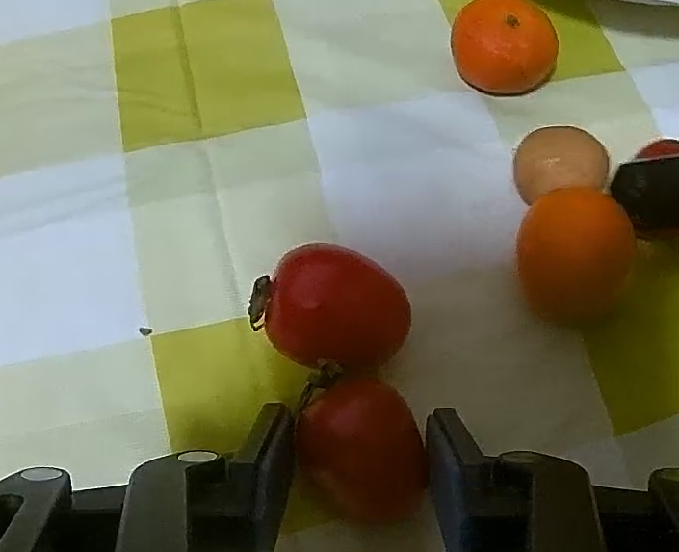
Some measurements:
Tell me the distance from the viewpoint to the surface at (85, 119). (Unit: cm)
roughly 21.0 cm

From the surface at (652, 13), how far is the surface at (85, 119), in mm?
roughly 207 mm

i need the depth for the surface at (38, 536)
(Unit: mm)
roughly 80 mm

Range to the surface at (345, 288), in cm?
roughly 16.3 cm

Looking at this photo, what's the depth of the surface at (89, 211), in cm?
roughly 19.7 cm

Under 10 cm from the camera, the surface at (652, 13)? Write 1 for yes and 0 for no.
0

